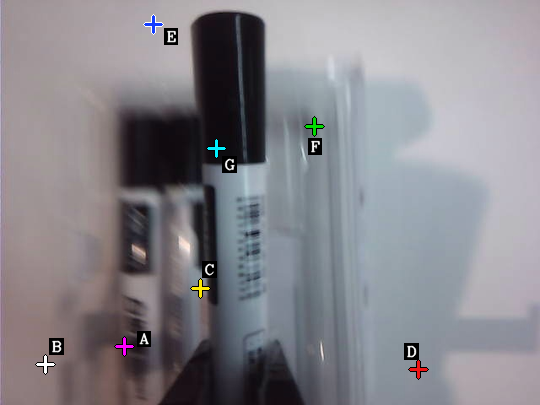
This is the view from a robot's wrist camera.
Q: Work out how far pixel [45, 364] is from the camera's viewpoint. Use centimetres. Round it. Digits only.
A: 16
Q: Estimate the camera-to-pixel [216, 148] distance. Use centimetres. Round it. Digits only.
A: 8
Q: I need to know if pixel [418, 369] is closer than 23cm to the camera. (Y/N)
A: Y
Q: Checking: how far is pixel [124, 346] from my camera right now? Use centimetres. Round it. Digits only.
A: 14
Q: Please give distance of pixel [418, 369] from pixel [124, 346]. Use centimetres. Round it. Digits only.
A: 11
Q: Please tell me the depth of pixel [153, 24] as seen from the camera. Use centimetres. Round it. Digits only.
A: 16
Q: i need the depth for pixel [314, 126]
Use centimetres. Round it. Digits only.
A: 16
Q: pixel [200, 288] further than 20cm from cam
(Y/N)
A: N
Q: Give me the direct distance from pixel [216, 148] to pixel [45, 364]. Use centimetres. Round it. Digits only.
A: 14
